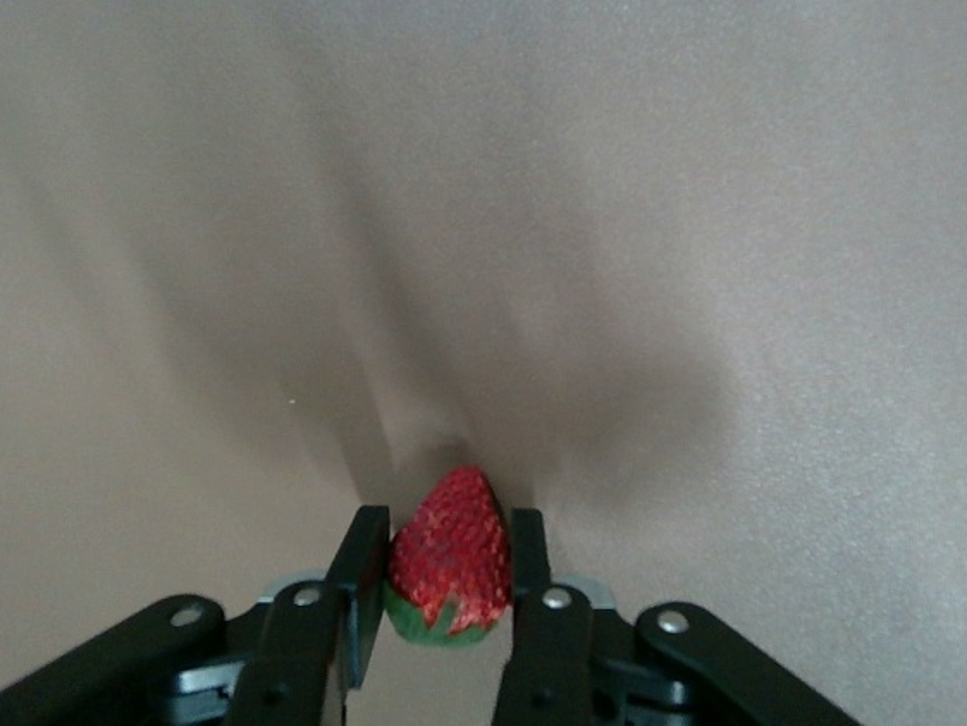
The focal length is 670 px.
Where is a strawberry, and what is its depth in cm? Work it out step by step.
Location: (448, 589)
Endpoints: (448, 475), (448, 644)
Apparent size = 644 - 475 = 169 px
True size ~ 3.6 cm
Distance = focal length * true size / apparent size = 670 * 3.6 / 169 = 14.3 cm
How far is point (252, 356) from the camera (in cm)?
17.0
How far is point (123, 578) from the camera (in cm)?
19.4
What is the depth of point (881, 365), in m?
0.136
